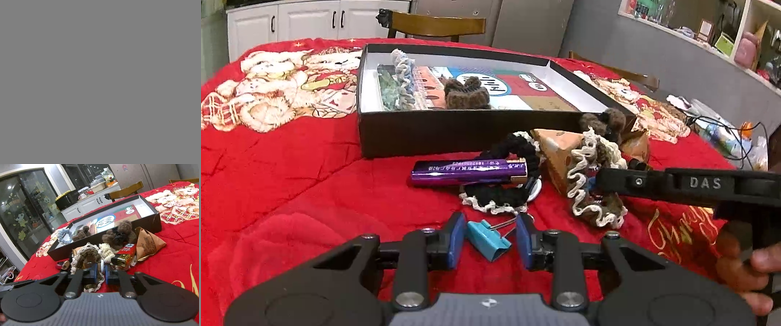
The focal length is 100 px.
Of the surface at (x=26, y=198) and the gold-topped lighter seen at (x=121, y=260), the one sitting further away is the surface at (x=26, y=198).
Of the surface at (x=158, y=232) and the surface at (x=157, y=202), the one sitting further away is the surface at (x=157, y=202).
Of the surface at (x=115, y=241) and the surface at (x=124, y=168), the one sitting further away is the surface at (x=124, y=168).
Of the surface at (x=77, y=241) and the surface at (x=74, y=167), the one sitting further away is the surface at (x=74, y=167).
The Euclidean distance from the surface at (x=115, y=241) to the gold-topped lighter seen at (x=121, y=260) measures 5.2 cm.
Taking depth into account, the surface at (x=157, y=202) and the surface at (x=124, y=168) are 109.1 cm apart.
